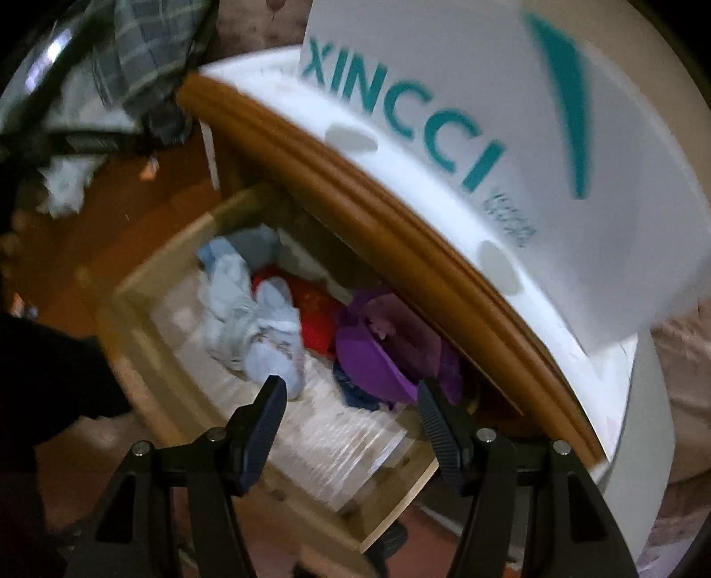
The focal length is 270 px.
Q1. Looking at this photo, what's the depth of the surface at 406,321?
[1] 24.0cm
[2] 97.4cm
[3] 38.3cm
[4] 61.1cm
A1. [1]

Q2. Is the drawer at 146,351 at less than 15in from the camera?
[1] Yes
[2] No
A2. [1]

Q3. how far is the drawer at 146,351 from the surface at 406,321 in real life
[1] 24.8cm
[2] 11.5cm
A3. [1]

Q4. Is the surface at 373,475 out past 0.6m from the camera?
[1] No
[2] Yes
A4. [1]

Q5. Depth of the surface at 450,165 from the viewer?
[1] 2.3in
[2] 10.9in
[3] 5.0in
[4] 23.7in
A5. [3]

